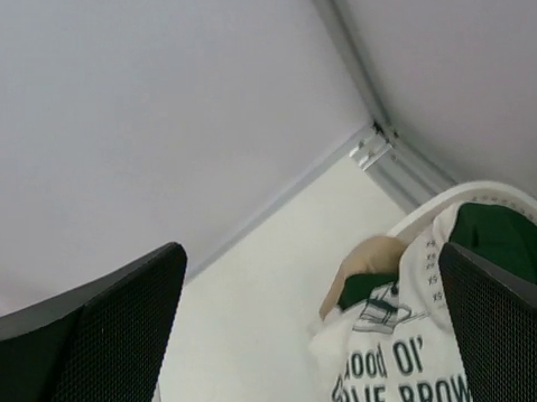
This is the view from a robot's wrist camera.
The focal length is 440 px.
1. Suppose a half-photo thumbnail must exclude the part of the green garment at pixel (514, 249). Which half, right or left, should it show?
left
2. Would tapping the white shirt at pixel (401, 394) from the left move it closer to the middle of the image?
no
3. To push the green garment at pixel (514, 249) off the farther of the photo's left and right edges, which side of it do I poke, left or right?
right
